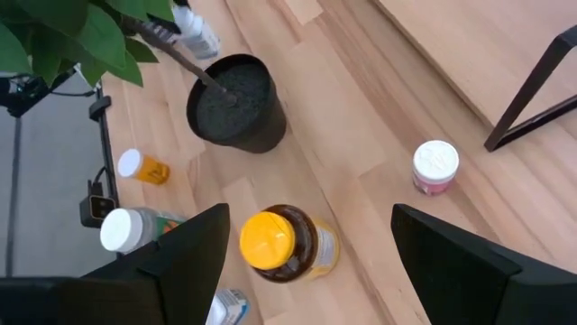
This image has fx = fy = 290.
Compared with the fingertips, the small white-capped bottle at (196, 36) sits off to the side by 15.1 cm left.
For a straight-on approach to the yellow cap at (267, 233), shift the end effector 2.7 cm left and 8.5 cm down.
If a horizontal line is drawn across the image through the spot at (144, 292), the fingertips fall above it.
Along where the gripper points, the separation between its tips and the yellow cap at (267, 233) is 11.4 cm.
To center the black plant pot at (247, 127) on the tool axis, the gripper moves 5.6 cm left and 2.5 cm down.
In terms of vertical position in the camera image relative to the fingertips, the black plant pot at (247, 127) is further up.
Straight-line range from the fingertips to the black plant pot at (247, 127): 24.4 cm.
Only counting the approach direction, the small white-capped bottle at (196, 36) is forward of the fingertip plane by 39.7 cm.
